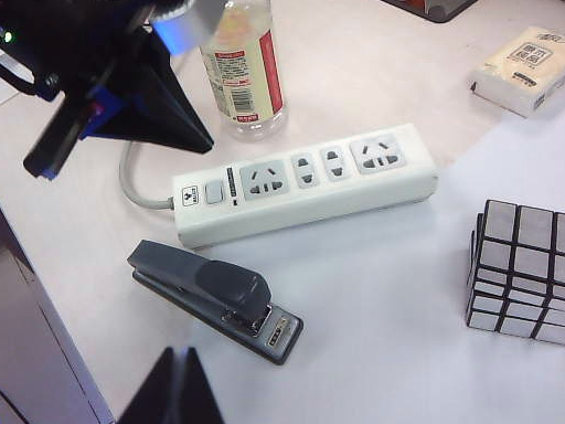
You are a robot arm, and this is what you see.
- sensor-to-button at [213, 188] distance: 39.0cm
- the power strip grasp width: 5.7cm
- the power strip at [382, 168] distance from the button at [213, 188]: 12.8cm
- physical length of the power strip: 19.5cm
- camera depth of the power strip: 37.1cm
